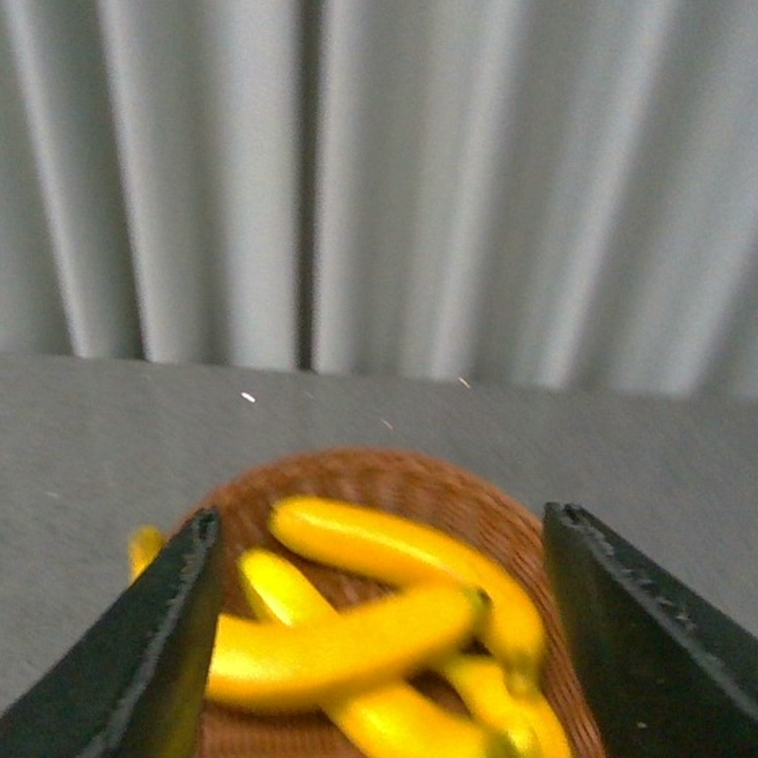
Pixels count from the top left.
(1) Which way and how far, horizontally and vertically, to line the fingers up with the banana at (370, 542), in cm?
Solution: right 3.1 centimeters / down 23.3 centimeters
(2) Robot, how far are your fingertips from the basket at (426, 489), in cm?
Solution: approx. 36.5 centimeters
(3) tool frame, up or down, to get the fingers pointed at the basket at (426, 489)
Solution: down
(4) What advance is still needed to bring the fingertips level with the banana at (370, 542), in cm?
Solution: approx. 23.2 centimeters
